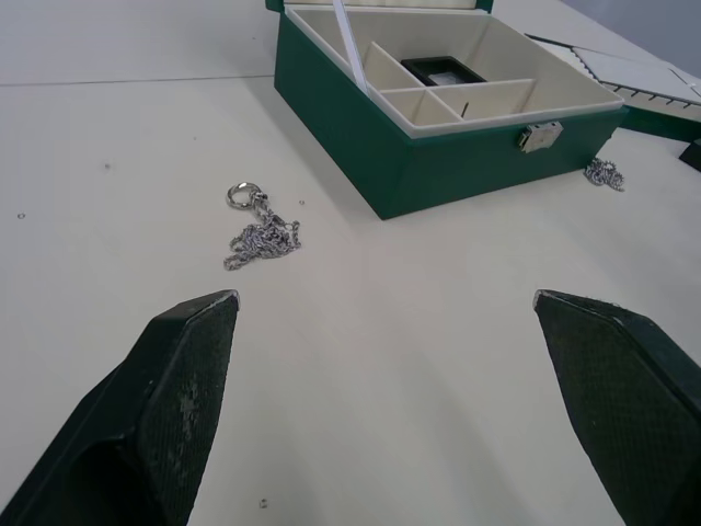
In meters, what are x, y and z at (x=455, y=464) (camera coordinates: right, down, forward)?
(0.043, 0.085, 0.179)

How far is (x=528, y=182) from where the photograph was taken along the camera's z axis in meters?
0.34

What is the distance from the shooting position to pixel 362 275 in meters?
0.24

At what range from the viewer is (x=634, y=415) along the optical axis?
0.221ft

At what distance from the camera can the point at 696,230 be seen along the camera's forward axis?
0.34m

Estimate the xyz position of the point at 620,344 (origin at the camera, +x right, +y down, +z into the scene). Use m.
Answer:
(0.045, 0.014, 0.071)

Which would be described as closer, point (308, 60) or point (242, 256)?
point (242, 256)

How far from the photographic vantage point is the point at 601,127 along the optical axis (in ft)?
1.07

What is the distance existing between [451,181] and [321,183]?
84 mm

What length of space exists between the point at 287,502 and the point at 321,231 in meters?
0.15

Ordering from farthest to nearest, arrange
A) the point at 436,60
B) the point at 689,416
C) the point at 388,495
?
1. the point at 436,60
2. the point at 388,495
3. the point at 689,416

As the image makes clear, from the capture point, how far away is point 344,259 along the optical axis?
0.804 ft

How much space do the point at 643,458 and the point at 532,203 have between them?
11.13 inches

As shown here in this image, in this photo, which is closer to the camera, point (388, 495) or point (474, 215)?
point (388, 495)

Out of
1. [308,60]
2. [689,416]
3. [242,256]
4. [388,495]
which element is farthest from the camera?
[308,60]

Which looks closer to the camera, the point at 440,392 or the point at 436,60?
the point at 440,392

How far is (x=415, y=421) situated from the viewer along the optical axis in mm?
188

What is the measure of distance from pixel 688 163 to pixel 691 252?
0.16 metres

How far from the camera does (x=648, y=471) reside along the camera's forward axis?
64mm

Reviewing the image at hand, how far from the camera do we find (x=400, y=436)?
182 mm

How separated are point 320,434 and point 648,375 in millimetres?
136

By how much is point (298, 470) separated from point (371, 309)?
88mm

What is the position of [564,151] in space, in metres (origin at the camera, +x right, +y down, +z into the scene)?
(0.162, -0.085, 0.324)
